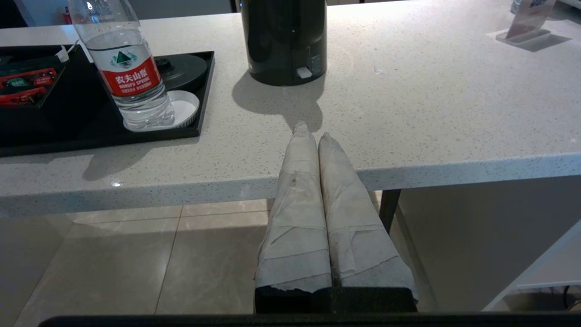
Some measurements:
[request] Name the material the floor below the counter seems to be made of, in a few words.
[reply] Glossy beige tiles
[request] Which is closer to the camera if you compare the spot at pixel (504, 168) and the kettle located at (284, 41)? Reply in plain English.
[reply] The spot at pixel (504, 168), I think.
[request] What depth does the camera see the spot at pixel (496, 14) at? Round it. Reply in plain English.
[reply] Depth: 55 cm.
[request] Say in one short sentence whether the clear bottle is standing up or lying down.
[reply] The clear bottle is standing upright.
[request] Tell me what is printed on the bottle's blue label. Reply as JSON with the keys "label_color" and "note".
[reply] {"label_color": "red and white", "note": "The bottle's label isn't blue; it is red and white, with Chinese characters and a green and white logo."}
